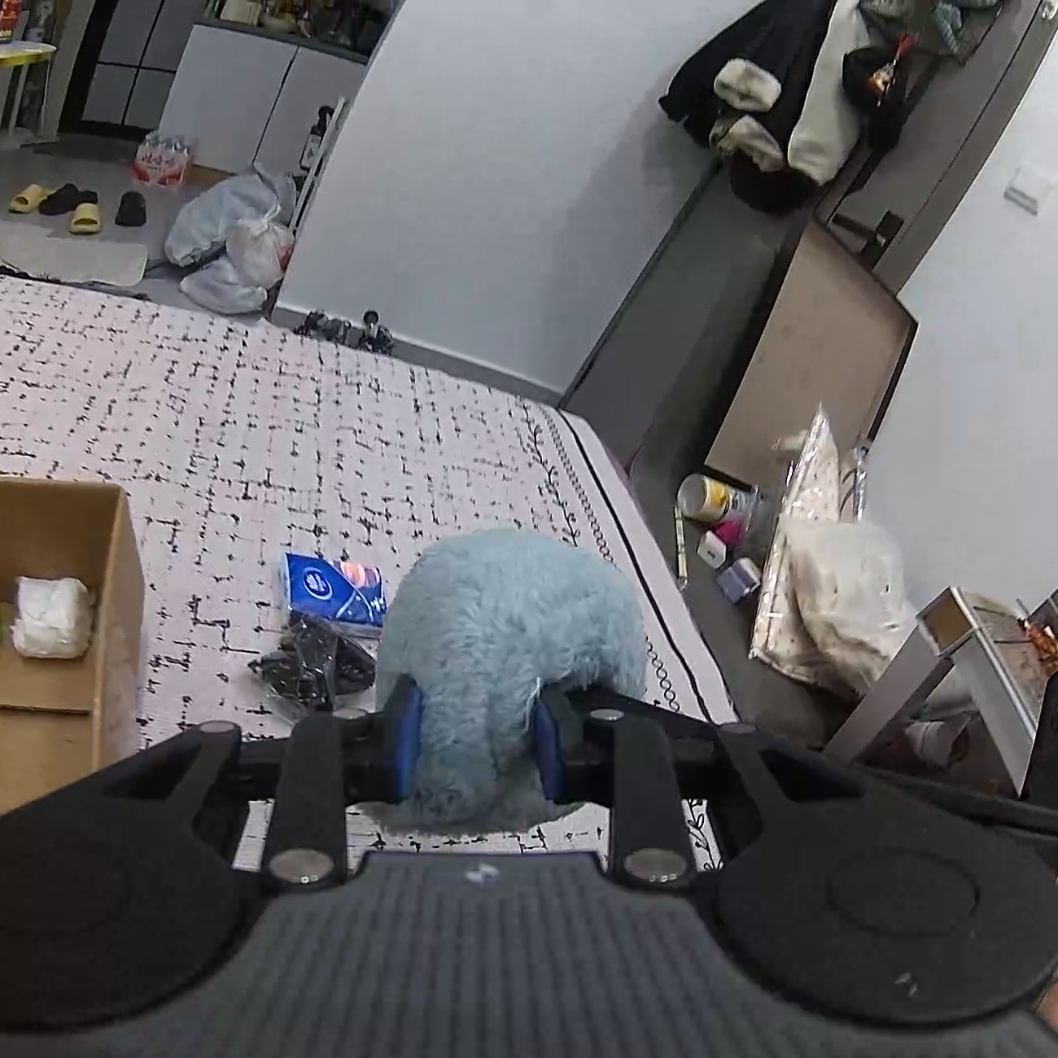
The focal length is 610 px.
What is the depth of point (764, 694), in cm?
58.5
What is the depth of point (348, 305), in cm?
152.5
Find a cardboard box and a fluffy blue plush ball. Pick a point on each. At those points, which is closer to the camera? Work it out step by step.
Cardboard box: pixel (28, 531), depth: about 24.3 cm
Fluffy blue plush ball: pixel (494, 615), depth: about 13.8 cm
Depths: 13.8 < 24.3
Closer to the camera: fluffy blue plush ball
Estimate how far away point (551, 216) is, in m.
1.41
